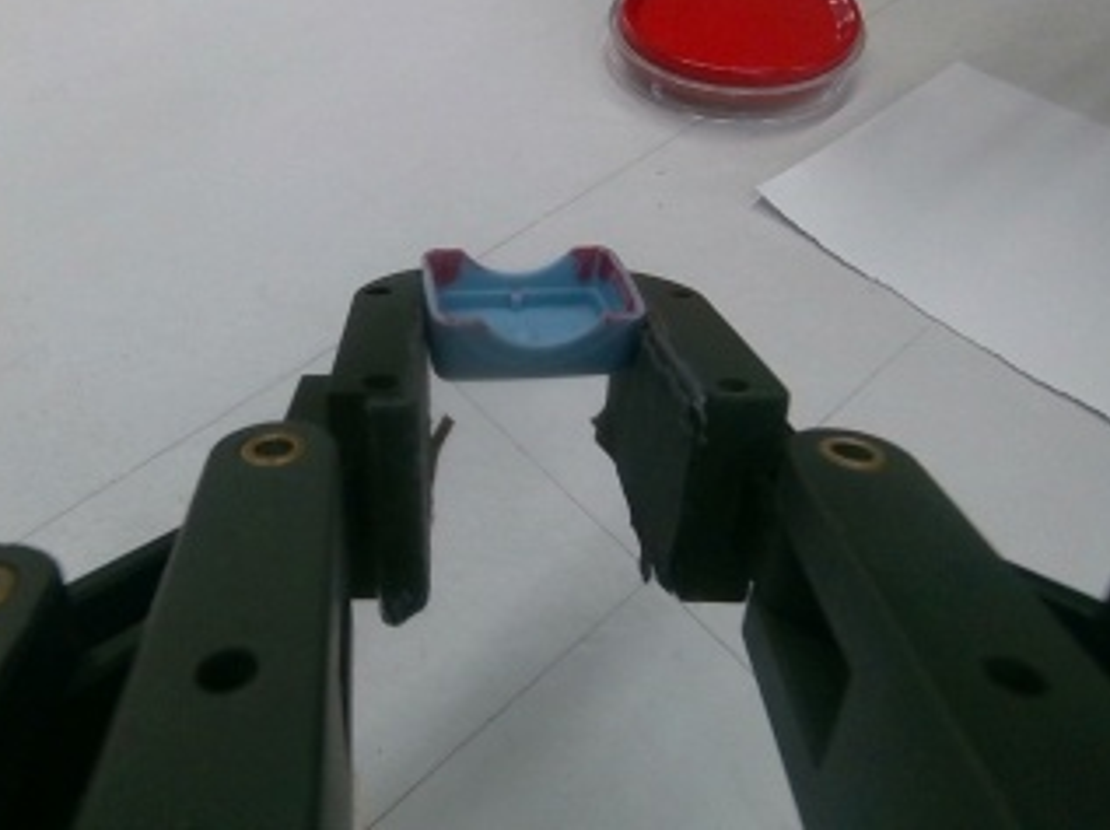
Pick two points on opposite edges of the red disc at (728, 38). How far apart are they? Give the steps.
True size ≈ 7.0 cm
Opposite edges: (628, 38), (856, 38)
Size in the image = 856 − 628 = 228 px
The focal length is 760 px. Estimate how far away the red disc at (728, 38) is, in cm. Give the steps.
Depth = focal length × true size / size in the image = 760 × 7.0 / 228 = 23.3 cm
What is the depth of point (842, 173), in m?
0.215
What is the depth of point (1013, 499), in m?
0.156
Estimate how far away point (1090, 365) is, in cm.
17.3
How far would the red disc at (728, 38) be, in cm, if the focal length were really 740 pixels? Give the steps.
Depth = focal length × true size / size in the image = 740 × 7.0 / 228 = 22.7 cm
